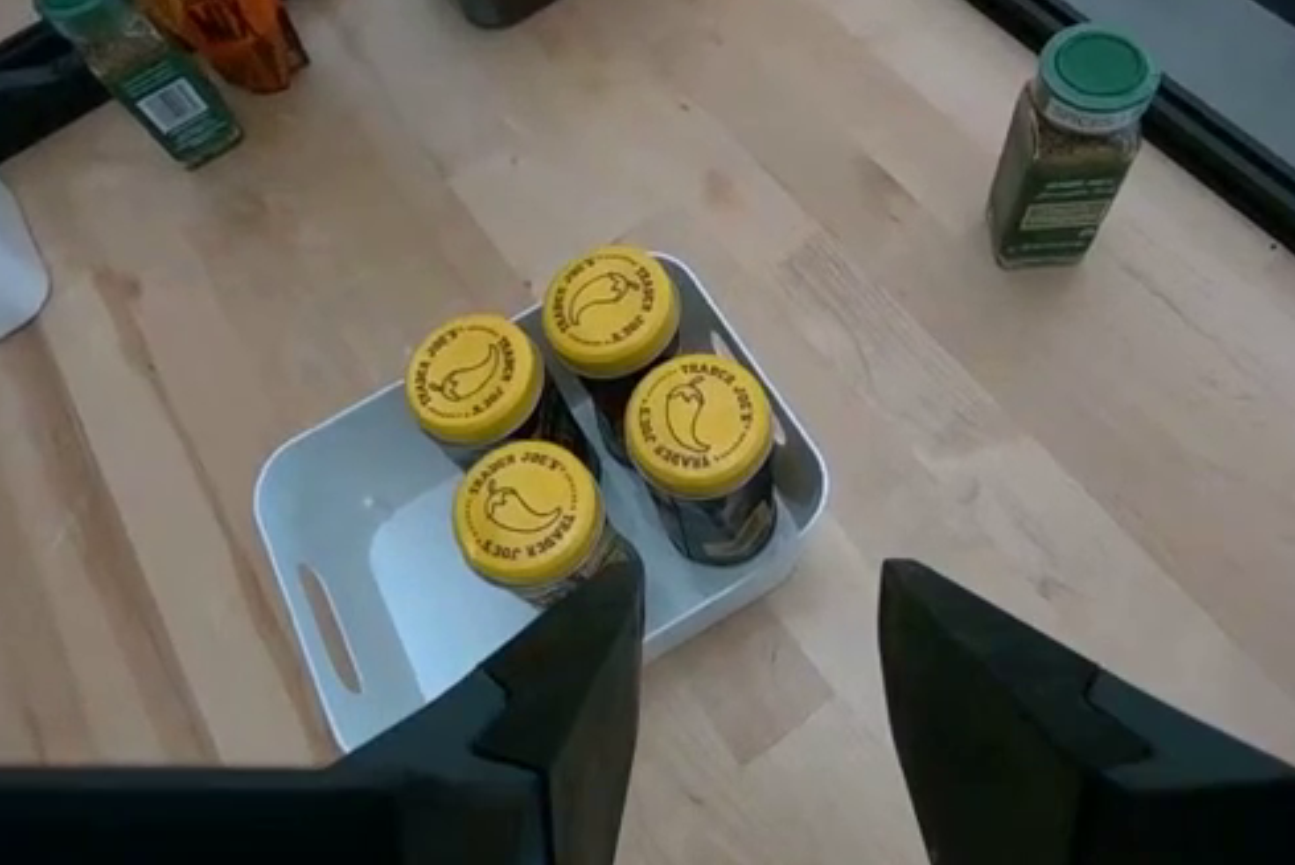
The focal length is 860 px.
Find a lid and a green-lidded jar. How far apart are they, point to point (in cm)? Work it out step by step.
Lid: pixel (611, 297), depth ~ 30.6 cm
Green-lidded jar: pixel (149, 72), depth ~ 45.8 cm
Offset across the image ~ 30.1 cm
Depth offset = 45.8 - 30.6 = 15.2 cm
Distance = sqrt(offset across the image**2 + depth offset**2) = sqrt(30.1**2 + 15.2**2) = 33.7 cm
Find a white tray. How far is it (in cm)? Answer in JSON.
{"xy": [360, 477], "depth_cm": 37.6}
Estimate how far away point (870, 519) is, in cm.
38.0
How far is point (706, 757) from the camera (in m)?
0.351
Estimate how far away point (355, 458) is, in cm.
36.4
